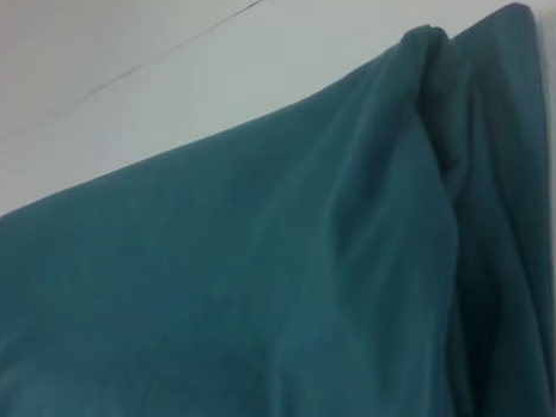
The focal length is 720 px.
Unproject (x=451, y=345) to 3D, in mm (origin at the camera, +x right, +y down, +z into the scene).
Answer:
(54, 43, 225)

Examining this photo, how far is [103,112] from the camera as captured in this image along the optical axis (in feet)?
1.622

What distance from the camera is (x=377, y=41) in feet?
1.155

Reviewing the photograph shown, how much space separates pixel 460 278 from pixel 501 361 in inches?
1.24

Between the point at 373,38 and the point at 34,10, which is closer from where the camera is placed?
the point at 373,38

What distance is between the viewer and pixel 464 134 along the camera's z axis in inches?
10.59

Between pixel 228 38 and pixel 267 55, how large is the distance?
47 mm

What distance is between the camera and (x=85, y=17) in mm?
608

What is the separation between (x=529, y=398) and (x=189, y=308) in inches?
6.27

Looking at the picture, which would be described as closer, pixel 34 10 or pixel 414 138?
pixel 414 138

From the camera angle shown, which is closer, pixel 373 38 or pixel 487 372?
pixel 487 372

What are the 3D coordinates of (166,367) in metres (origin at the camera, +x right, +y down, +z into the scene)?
(-0.048, 0.069, 0.310)

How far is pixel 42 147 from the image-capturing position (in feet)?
1.731

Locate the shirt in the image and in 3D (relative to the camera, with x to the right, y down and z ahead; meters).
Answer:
(222, 331), at (-0.023, 0.052, 0.303)

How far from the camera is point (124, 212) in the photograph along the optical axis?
0.396 m

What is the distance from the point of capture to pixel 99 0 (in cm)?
60.6

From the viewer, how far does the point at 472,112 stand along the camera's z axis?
27.6 cm

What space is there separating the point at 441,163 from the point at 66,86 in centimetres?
37.4
